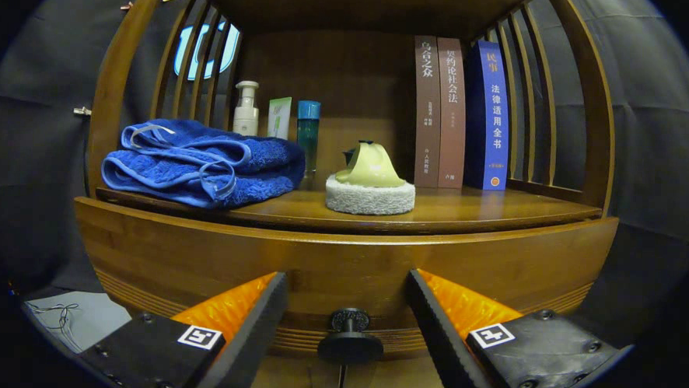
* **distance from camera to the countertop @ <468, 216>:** 17.4 centimeters
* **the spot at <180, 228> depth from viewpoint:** 13.9 centimeters
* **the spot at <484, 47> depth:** 28.4 centimeters
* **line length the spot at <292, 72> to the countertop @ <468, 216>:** 47.1 centimeters
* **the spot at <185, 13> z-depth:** 22.0 centimeters
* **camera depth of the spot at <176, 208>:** 16.2 centimeters
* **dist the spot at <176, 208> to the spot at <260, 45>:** 48.7 centimeters
